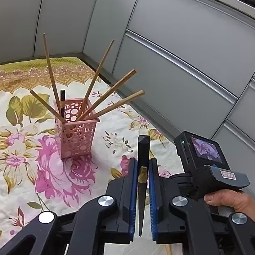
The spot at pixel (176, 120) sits 97.1 cm from the camera.
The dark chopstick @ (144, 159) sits 12.1 cm from the camera.
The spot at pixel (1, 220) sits 24.1 cm from the camera.
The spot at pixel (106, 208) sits 7.4 cm from the camera.
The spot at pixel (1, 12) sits 75.2 cm from the camera.
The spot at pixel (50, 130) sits 43.2 cm from the camera.
